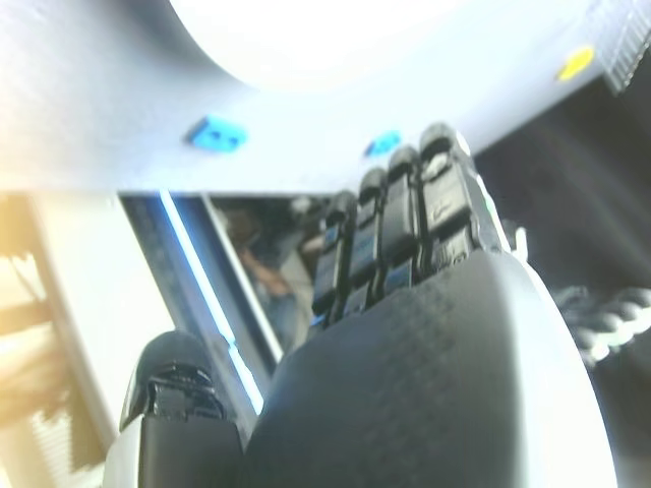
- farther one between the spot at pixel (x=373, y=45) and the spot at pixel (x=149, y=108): the spot at pixel (x=373, y=45)
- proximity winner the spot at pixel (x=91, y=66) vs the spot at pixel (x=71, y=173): the spot at pixel (x=91, y=66)
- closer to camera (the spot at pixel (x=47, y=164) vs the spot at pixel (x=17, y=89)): the spot at pixel (x=17, y=89)
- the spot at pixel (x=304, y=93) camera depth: 11 inches
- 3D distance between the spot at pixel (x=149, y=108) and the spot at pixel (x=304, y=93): 5 inches
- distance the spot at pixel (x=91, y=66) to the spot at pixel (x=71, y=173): 4 inches
